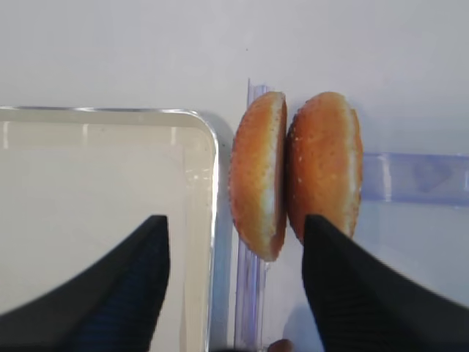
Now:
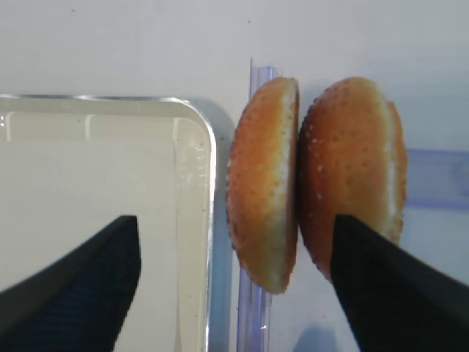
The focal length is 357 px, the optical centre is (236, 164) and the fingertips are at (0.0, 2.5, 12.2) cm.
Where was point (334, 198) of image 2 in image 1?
[310, 179]
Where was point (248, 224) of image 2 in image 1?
[245, 197]
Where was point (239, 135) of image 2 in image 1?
[239, 133]
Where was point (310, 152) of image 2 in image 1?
[293, 148]
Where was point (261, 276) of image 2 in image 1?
[255, 240]
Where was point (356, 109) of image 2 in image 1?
[326, 114]
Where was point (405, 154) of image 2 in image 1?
[361, 145]
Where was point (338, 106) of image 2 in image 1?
[313, 112]
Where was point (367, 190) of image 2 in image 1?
[333, 172]
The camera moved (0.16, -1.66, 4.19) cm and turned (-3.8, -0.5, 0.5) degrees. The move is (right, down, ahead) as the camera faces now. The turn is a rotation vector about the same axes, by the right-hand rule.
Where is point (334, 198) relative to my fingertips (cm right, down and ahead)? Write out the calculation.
Same point in image 1: (310, 179)
Lens distortion: small
With the camera's turn undone = (310, 179) rotated by (3.8, 0.5, -0.5) degrees = (313, 155)
Disparity in y = 155 - 198 = -43 px
Pixels from centre = 155 - 164 = -9 px
Depth = (focal length * move down - pixels from centre * move ahead) / disparity = (357 * (-1.66) - (-9) * 4.19) / (-43) = (-592.62 - (-37.71)) / (-43) = -554.91 / (-43) = 12.9 cm
Right of the camera = (x - centre x) * depth / focal length = (334 - 236) * 12.9 / 357 = 3.5 cm
Down from the camera = (y - centre y) * depth / focal length = (198 - 164) * 12.9 / 357 = 1.2 cm
From the fingertips = (right, down, depth) - fingertips = (3.5, 1.2, 12.9) - (0.0, 2.5, 12.2) = (3.5, -1.3, 0.7) cm
Would closing now pinch that exact spot? maybe
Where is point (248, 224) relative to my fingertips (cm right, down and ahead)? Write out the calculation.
Same point in image 1: (245, 197)
Lens distortion: small
With the camera's turn undone = (245, 197) rotated by (3.8, 0.5, -0.5) degrees = (248, 173)
Disparity in y = 173 - 224 = -51 px
Pixels from centre = 173 - 164 = 9 px
Depth = (focal length * move down - pixels from centre * move ahead) / disparity = (357 * (-1.66) - 9 * 4.19) / (-51) = (-592.62 - 37.71) / (-51) = -630.33 / (-51) = 12.4 cm
Right of the camera = (x - centre x) * depth / focal length = (248 - 236) * 12.4 / 357 = 0.4 cm
Down from the camera = (y - centre y) * depth / focal length = (224 - 164) * 12.4 / 357 = 2.1 cm
From the fingertips = (right, down, depth) - fingertips = (0.4, 2.1, 12.4) - (0.0, 2.5, 12.2) = (0.4, -0.4, 0.2) cm
Would closing now pinch that exact spot? yes
